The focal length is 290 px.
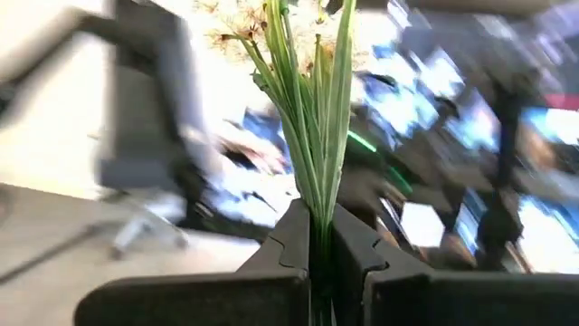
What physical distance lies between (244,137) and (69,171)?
1438 millimetres

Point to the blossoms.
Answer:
[241, 22]

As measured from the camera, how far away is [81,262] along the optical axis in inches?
67.48

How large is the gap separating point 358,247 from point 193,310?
47mm

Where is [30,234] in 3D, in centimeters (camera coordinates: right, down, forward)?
(-174.1, 46.0, 191.5)

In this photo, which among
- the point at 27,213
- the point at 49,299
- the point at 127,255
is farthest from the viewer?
the point at 27,213

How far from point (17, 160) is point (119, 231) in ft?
3.59

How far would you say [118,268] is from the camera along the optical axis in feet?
5.58

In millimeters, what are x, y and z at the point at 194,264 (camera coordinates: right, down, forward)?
(-633, 625, 1835)

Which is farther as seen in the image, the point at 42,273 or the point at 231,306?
the point at 42,273

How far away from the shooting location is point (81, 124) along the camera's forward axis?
2.25m

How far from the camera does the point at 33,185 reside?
7.810 ft

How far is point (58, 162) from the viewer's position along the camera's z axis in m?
2.33

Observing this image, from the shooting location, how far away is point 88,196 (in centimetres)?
240.2

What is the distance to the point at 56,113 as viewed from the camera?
2222mm

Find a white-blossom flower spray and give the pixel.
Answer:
(308, 108)

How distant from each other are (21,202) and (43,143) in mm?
508

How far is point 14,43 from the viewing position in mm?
1848

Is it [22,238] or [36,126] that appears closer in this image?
[22,238]
